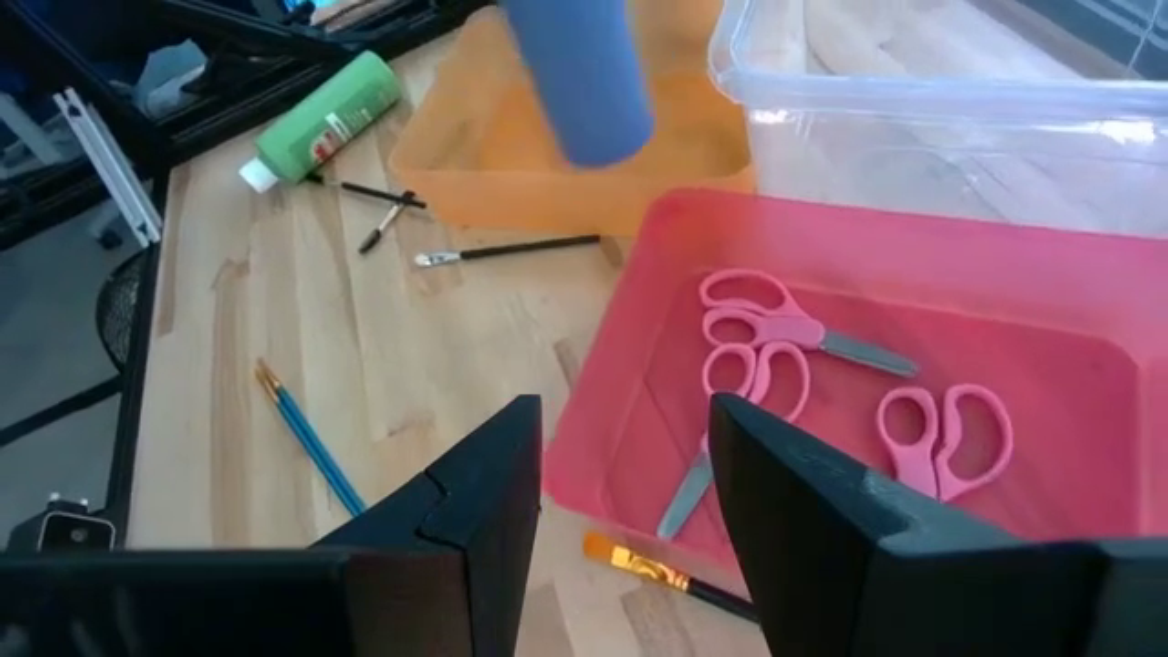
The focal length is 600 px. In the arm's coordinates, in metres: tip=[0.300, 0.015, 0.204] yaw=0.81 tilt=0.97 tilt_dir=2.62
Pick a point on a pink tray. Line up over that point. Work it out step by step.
Pink tray: at (1024, 309)
Going straight down, the gripper lands at: (750, 599)
Gap right in the image ≈ 0.157 m
Gap up in the image ≈ 0.131 m
Image right, in the arm's axes = (cos(yaw), sin(yaw)) = (cos(0.81), sin(0.81)) = (0.689, 0.724)
Image up, in the arm's axes = (-sin(yaw), cos(yaw)) = (-0.724, 0.689)
Move = gap right × image right + gap up × image up = 0.157 × (0.689, 0.724) + 0.131 × (-0.724, 0.689) = (0.013, 0.204) m
Goal = tip + move = (0.300, 0.015) + (0.013, 0.204) = (0.313, 0.219) m
Distance to move = √(0.013² + 0.204²) = 0.204 m
Lined up before the move (within 0.02 m)? 0.204 ≥ 0.02, so no
